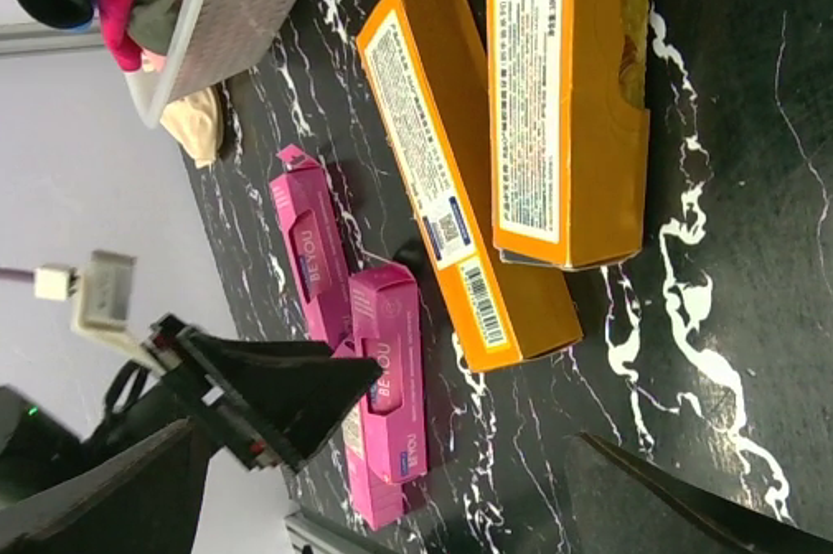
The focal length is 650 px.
<question>How far off is the pink box @ (299, 192) from whoever took this picture? (in m)</question>
<answer>Approximately 0.497 metres.</answer>
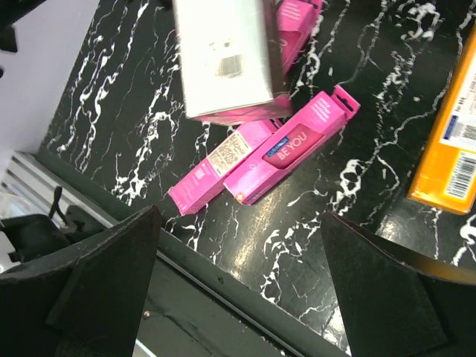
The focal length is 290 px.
<question>How far off is the pink box @ (323, 117) from whoever took this picture? (in m)</question>
<answer>Approximately 0.327 metres.</answer>
